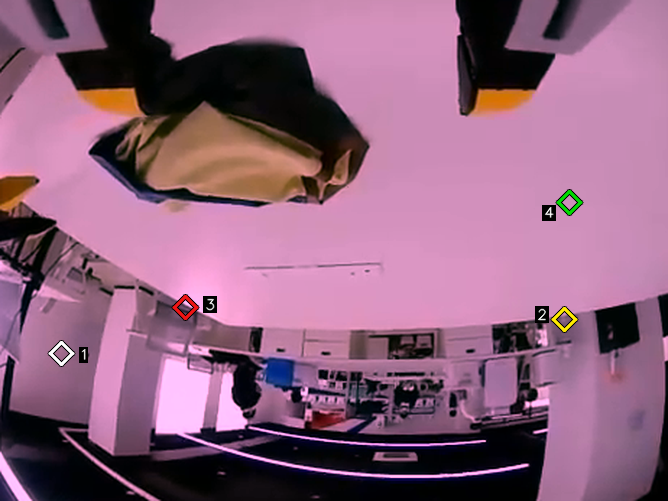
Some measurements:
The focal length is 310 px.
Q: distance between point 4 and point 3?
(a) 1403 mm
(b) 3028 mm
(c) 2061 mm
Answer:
(b) 3028 mm
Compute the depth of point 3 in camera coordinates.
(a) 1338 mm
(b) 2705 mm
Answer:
(b) 2705 mm
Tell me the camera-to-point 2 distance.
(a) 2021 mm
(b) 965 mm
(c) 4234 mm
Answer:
(a) 2021 mm
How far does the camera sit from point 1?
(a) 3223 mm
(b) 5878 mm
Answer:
(a) 3223 mm
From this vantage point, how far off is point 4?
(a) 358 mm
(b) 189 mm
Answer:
(a) 358 mm
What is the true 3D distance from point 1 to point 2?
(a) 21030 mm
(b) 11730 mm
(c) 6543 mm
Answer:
(c) 6543 mm
